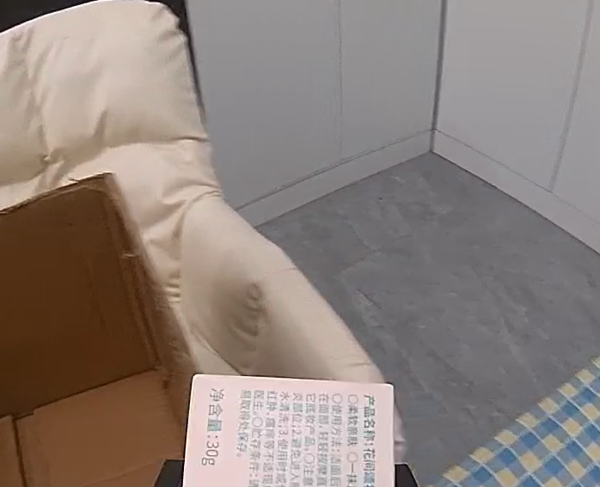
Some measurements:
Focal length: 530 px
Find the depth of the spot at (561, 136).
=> 121.7 centimeters
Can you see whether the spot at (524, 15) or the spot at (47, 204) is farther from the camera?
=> the spot at (524, 15)
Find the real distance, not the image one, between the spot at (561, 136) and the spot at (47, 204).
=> 123.6 centimeters
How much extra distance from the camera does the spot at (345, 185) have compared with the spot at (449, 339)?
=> 43.7 centimeters
